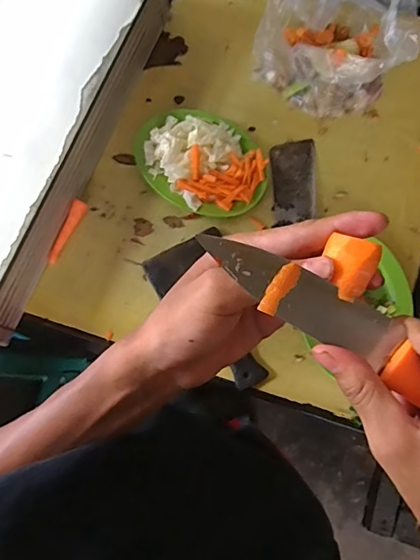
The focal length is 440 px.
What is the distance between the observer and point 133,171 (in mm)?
837

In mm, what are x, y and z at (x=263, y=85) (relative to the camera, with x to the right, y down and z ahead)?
(104, -371, 880)

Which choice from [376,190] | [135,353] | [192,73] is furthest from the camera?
[192,73]

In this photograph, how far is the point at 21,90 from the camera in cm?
82.7

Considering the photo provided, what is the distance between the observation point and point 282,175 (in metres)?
0.818

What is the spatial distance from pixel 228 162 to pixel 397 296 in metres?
0.365

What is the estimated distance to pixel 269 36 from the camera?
2.745 ft

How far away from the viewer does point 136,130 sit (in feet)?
2.821

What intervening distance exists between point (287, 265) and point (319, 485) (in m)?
1.496

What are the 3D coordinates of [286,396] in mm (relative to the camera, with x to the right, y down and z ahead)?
(122, 188, 699)

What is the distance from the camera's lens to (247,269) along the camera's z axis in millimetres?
206

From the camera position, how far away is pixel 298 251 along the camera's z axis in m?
0.241

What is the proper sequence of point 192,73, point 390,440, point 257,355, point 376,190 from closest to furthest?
point 390,440 → point 257,355 → point 376,190 → point 192,73

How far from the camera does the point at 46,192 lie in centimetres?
72.3

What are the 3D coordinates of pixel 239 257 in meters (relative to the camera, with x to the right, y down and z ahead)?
(0.014, -0.010, 0.204)

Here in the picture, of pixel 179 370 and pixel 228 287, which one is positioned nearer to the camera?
pixel 228 287

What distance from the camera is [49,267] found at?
2.573 feet

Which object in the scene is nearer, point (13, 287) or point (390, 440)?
point (390, 440)

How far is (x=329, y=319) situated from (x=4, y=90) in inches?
31.38

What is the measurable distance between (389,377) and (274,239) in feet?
0.307

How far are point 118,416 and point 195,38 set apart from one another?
870 mm

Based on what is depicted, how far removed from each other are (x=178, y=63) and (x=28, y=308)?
0.561 metres

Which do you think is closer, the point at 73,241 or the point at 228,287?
the point at 228,287
